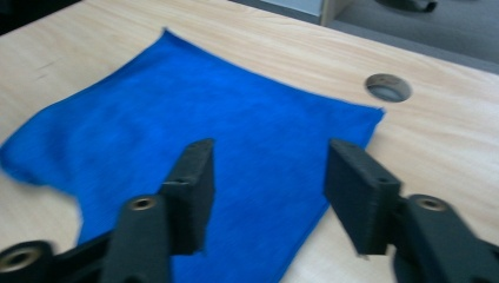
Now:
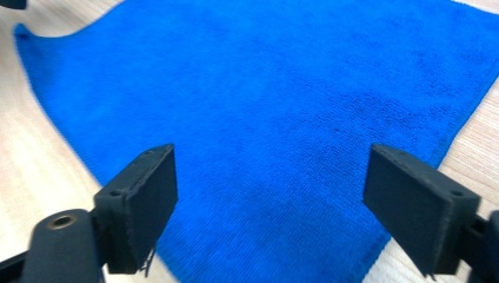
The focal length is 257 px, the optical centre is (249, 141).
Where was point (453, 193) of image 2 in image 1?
on the gripper
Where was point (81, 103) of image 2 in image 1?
out of view
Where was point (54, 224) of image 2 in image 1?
on the gripper
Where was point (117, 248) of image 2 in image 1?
on the gripper
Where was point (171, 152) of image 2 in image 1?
on the gripper
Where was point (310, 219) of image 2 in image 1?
out of view
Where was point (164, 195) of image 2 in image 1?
on the gripper
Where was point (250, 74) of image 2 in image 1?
hidden
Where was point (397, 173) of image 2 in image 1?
on the gripper
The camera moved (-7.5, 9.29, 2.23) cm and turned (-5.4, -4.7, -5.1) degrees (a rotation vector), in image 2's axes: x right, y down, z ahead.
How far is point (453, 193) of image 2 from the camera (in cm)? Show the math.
In image 1: it moves with the camera, so can't triangulate
Estimated depth ≈ 6.1 cm
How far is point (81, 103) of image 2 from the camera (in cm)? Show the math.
In image 1: out of view, so can't triangulate
Estimated depth ≈ 18.9 cm
